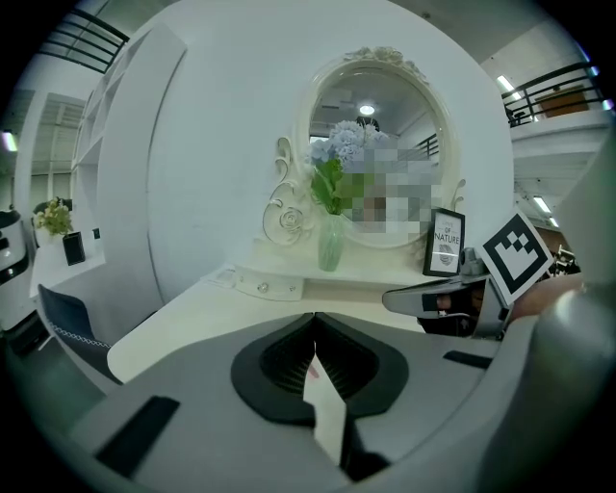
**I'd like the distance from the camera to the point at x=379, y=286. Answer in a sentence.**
It's roughly 43.7 cm from the lens.

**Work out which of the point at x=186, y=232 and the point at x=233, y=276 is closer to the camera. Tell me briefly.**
Closer: the point at x=233, y=276

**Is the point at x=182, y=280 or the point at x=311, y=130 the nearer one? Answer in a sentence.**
The point at x=311, y=130 sits closer.

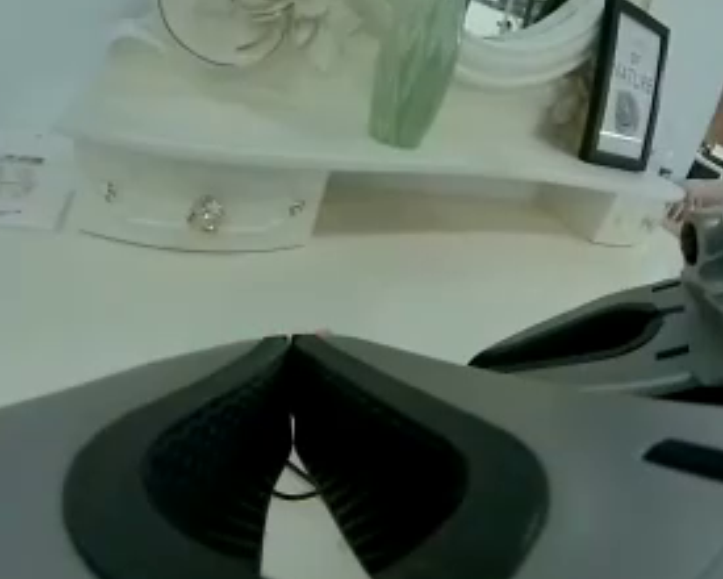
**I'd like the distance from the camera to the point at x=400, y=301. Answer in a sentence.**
It's roughly 30.2 cm from the lens.

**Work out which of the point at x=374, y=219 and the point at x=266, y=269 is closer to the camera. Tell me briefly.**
Closer: the point at x=266, y=269

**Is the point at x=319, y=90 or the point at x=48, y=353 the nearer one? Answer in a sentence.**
The point at x=48, y=353 sits closer.

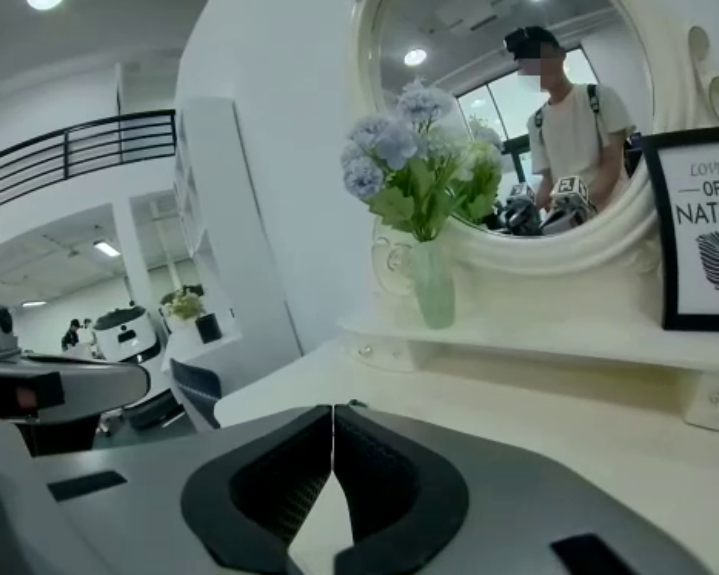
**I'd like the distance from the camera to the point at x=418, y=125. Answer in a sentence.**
It's roughly 21.9 cm from the lens.

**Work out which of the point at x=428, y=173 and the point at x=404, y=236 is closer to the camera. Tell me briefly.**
Closer: the point at x=428, y=173

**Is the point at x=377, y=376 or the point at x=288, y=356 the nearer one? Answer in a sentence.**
The point at x=377, y=376 sits closer.

